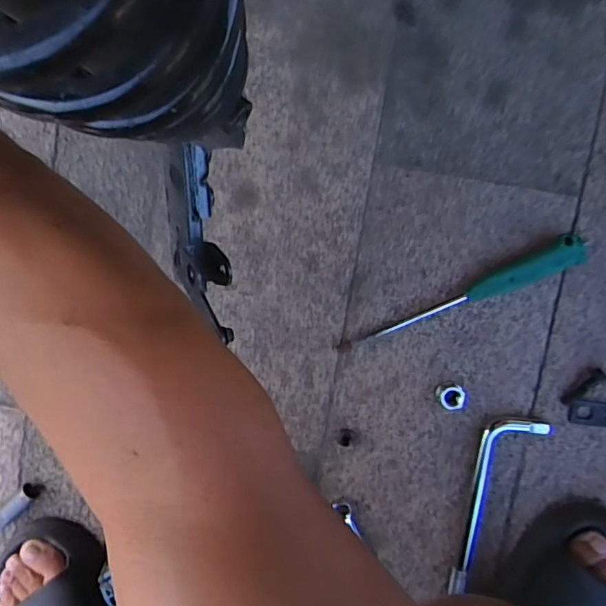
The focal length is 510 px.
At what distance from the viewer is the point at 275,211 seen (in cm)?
49.2

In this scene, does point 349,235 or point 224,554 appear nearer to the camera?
point 224,554

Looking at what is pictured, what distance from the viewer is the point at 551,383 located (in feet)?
1.691

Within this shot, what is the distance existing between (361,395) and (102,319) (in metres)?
0.378

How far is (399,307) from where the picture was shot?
1.654ft

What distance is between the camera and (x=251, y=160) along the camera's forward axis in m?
0.485

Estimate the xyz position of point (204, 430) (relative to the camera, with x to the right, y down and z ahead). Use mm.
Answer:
(-32, 42, 165)

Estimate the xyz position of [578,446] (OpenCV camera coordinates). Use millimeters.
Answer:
(288, 150, 530)

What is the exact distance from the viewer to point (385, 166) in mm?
484

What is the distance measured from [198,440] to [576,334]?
464 mm

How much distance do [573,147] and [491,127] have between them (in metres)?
0.078

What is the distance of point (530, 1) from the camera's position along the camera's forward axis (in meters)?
0.465

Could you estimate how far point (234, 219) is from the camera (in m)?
0.494

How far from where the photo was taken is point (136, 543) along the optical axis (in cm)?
15.8

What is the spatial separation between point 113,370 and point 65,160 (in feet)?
1.285

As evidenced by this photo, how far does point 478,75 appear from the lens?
47.3 cm

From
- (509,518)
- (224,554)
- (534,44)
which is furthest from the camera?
(509,518)

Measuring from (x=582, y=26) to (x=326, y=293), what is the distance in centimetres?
34.0

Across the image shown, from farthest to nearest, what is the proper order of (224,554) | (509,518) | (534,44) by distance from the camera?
(509,518) → (534,44) → (224,554)

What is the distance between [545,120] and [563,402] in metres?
0.280

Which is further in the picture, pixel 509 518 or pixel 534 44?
pixel 509 518

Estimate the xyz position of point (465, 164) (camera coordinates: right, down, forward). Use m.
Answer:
(0.156, -0.132, 0.485)
